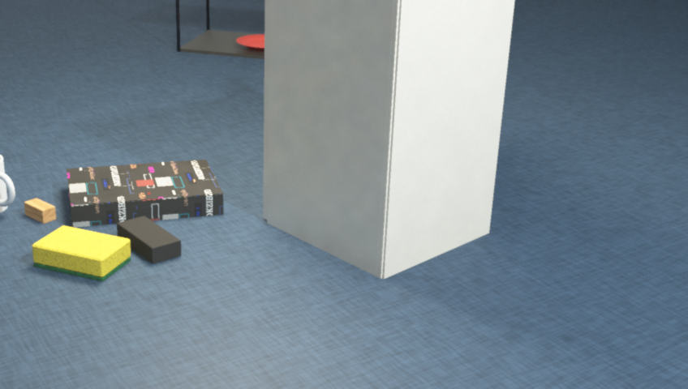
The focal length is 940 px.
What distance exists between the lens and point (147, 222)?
137.1 centimetres

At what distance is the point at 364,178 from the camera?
126.6 centimetres

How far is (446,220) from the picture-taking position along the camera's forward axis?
135.5 centimetres

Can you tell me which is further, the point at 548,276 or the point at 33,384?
the point at 548,276

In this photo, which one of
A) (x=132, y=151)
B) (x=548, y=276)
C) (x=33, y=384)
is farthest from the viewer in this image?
(x=132, y=151)

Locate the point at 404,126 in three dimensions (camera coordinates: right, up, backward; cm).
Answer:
(7.9, 8.8, -122.2)

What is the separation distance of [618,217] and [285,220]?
0.547 m

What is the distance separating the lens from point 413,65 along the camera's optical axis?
1.198 metres

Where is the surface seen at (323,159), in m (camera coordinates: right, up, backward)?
(-0.029, 0.050, -1.317)

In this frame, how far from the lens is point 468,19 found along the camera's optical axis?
125.0 centimetres

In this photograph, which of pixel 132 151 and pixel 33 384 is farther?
pixel 132 151

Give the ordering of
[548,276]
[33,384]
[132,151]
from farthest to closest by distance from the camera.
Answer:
1. [132,151]
2. [548,276]
3. [33,384]

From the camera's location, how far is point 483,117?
134.2 centimetres

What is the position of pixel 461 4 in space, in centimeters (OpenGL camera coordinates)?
(15.4, 25.0, -122.9)

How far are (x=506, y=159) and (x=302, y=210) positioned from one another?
54.0 centimetres

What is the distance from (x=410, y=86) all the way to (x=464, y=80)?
0.114m

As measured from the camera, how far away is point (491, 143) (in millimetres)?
1377

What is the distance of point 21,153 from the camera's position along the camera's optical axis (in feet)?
5.529

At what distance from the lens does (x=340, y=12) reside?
122.2 centimetres

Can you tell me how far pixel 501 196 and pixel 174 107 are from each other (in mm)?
761

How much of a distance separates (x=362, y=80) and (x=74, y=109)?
0.918 meters

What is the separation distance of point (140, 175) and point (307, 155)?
1.077 feet
